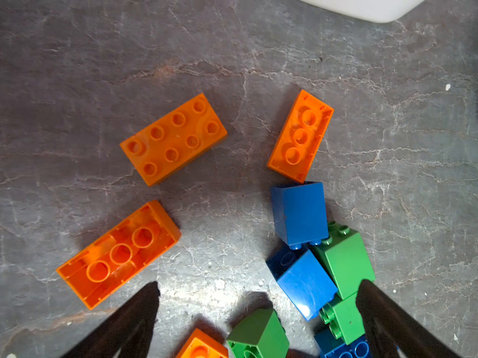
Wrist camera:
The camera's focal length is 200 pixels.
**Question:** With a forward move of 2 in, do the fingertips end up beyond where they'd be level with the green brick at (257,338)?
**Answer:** yes

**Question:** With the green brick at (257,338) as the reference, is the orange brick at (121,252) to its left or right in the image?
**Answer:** left

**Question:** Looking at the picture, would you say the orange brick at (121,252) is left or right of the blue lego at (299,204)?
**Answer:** left

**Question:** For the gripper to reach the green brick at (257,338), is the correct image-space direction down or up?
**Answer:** down

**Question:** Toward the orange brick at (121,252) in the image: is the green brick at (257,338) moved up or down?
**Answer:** up

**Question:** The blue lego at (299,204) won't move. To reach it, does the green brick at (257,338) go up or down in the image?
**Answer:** up

